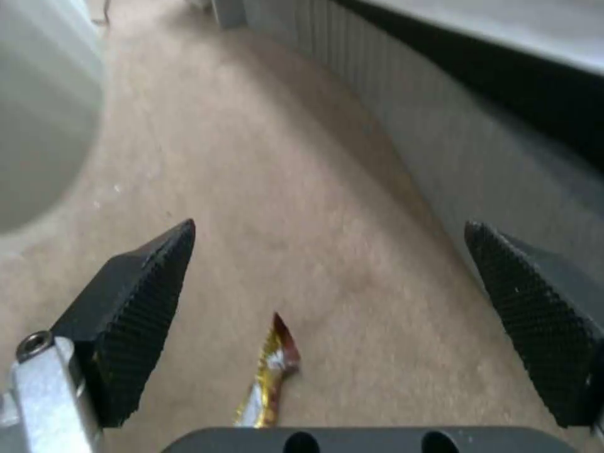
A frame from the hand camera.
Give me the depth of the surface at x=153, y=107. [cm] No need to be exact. 75
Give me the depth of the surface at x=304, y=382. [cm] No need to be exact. 40
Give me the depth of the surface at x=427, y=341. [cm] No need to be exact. 41
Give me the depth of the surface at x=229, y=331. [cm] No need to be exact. 44
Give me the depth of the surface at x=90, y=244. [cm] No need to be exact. 53
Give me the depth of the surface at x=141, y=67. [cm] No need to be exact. 86
